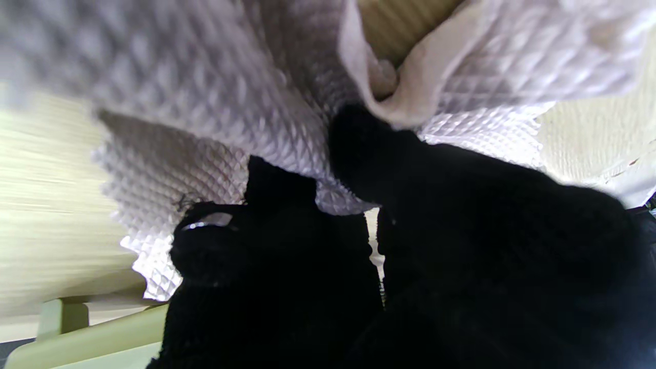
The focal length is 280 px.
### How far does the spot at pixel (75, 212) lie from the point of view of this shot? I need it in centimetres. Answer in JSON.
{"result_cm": 10.7}

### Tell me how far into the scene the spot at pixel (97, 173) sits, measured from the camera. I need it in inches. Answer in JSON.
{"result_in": 3.7}

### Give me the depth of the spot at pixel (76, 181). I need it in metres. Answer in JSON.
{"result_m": 0.092}

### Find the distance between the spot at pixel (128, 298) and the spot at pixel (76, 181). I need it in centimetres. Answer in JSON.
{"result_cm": 20.2}

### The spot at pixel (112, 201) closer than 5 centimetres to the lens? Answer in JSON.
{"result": false}

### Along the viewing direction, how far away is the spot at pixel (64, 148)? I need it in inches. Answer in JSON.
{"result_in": 3.1}

